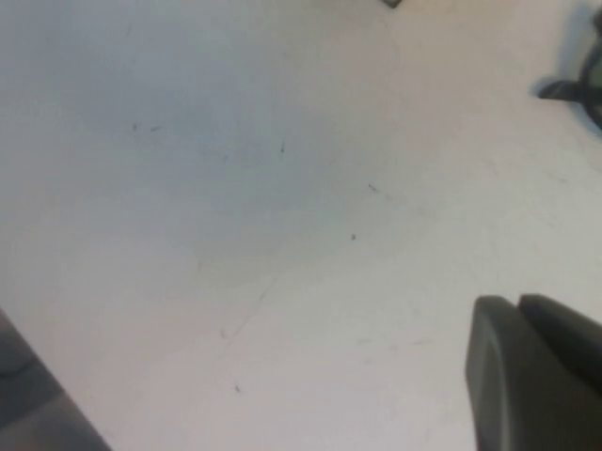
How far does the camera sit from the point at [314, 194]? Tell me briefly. Looks like 27.7 centimetres.
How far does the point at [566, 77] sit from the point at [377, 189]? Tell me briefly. Best guess: 9.7 centimetres.
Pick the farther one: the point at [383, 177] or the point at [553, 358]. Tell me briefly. The farther one is the point at [383, 177].
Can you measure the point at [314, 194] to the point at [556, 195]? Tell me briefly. 10.9 centimetres or so.
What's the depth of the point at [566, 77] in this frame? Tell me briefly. 25.8 centimetres.
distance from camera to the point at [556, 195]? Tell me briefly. The depth is 25.6 centimetres.
